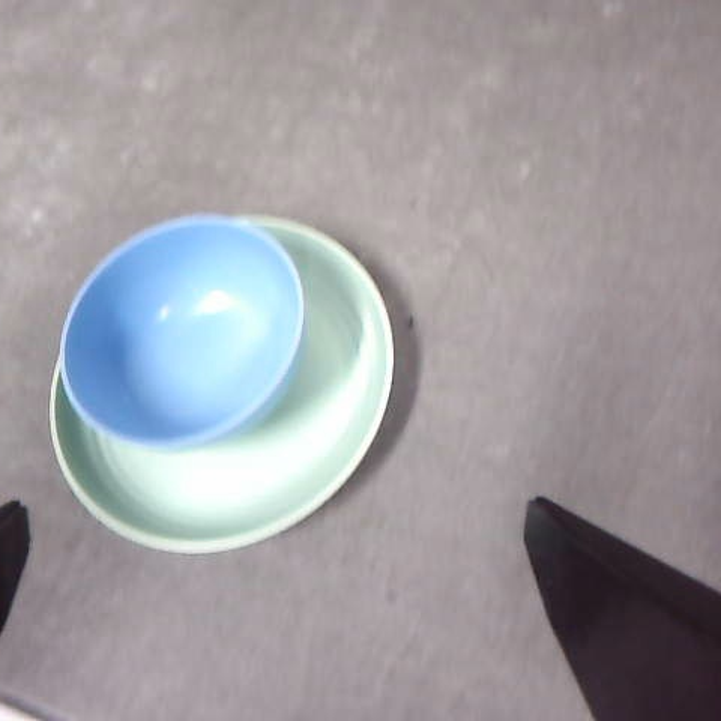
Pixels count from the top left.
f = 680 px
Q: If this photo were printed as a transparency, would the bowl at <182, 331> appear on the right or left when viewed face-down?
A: Right.
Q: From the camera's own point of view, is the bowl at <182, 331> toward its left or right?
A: Left.
